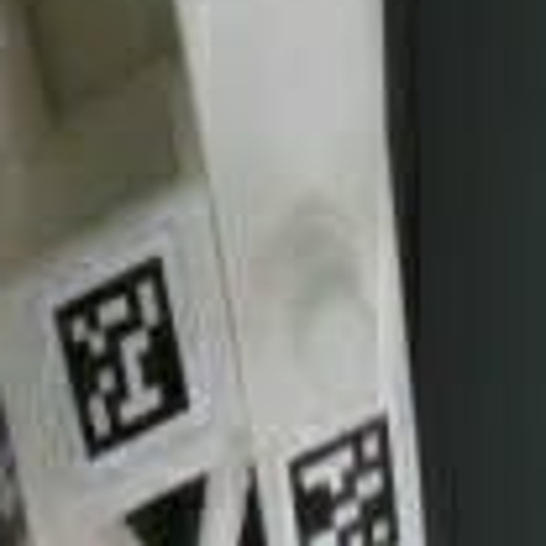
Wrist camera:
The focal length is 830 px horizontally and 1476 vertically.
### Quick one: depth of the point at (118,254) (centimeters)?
14.1

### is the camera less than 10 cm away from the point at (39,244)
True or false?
False.

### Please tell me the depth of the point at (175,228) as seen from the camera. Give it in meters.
0.141

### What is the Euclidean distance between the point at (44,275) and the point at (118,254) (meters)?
0.013

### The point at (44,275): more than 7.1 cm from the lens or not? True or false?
True.

